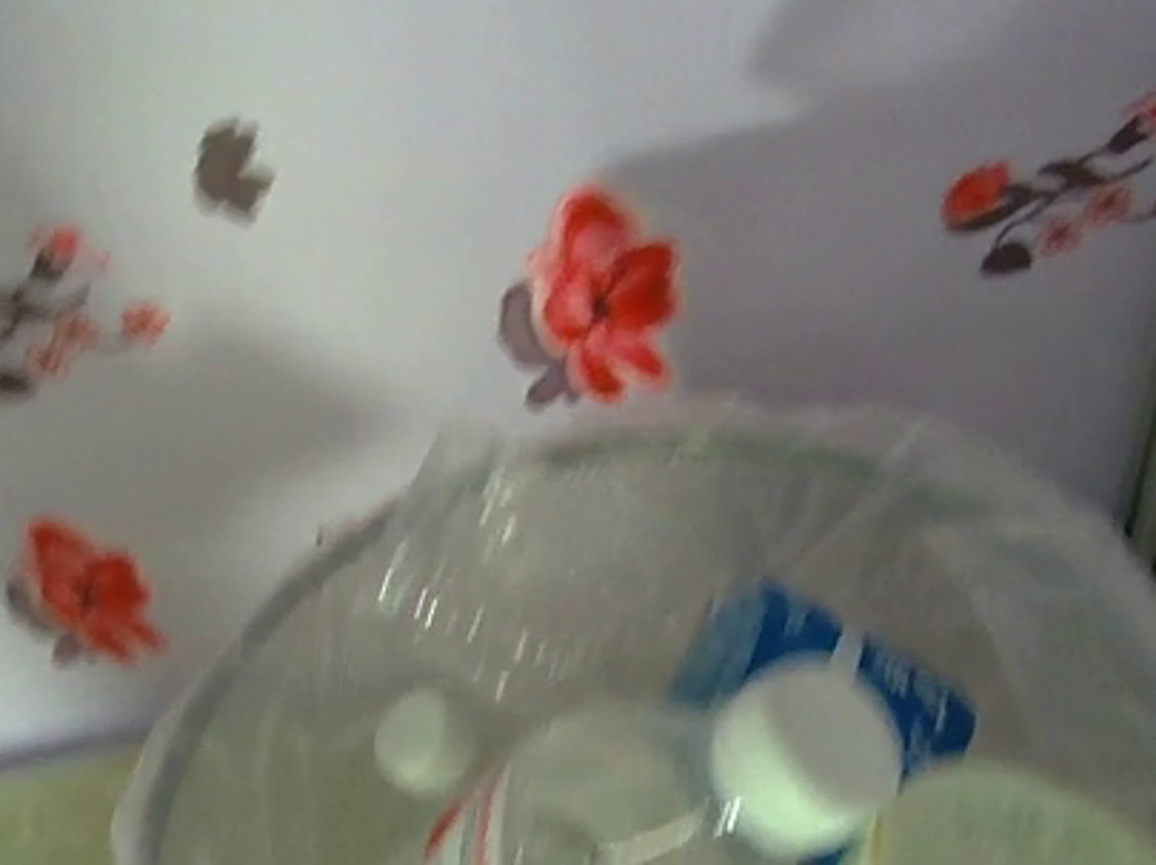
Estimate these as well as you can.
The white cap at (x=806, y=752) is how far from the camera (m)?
0.197
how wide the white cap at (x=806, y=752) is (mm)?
36
